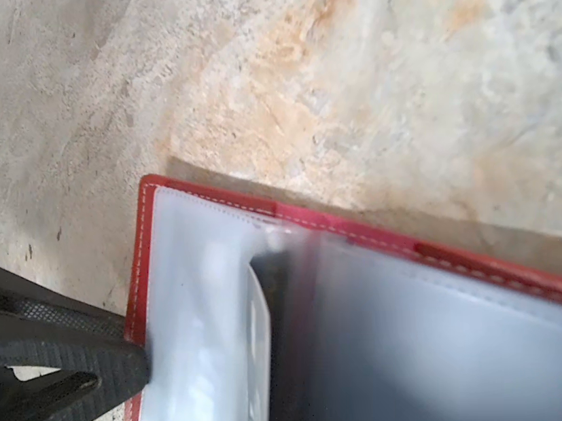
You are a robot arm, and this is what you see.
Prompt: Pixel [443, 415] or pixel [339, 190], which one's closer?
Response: Pixel [443, 415]

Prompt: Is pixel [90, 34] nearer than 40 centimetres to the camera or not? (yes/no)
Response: Yes

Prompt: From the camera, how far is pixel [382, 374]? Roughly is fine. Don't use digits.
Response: Ten centimetres

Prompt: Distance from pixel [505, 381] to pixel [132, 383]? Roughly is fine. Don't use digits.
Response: Twelve centimetres

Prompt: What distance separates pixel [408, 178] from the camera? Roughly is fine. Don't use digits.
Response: Ten centimetres

